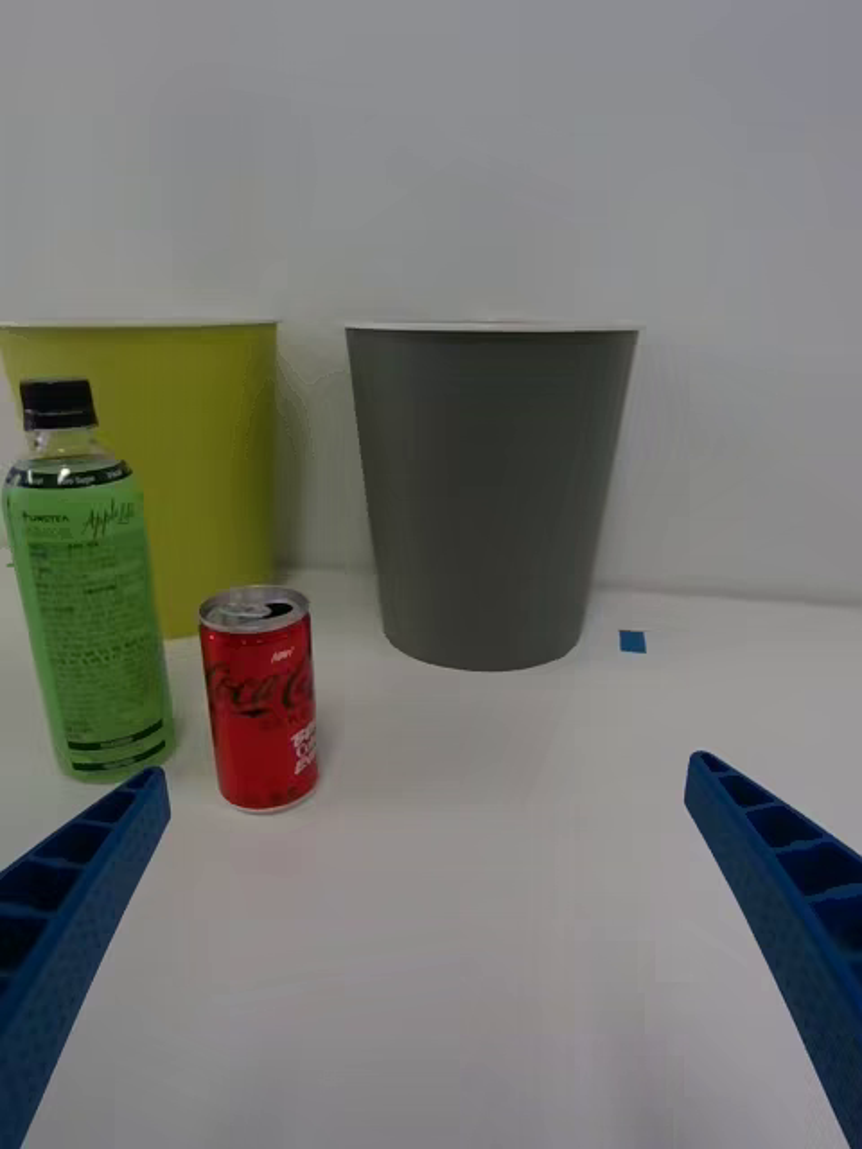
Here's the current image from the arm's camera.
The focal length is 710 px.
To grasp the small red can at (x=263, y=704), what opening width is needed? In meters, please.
roughly 0.052 meters
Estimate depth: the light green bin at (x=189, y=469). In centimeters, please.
About 49.1 centimeters from the camera.
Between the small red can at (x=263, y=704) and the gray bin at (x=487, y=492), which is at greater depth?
That would be the gray bin.
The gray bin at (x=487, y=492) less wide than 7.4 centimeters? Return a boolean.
False
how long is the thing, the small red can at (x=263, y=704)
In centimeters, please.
Roughly 11.1 centimeters.
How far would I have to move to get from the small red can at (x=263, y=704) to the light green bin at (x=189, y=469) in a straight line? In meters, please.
About 0.229 meters.
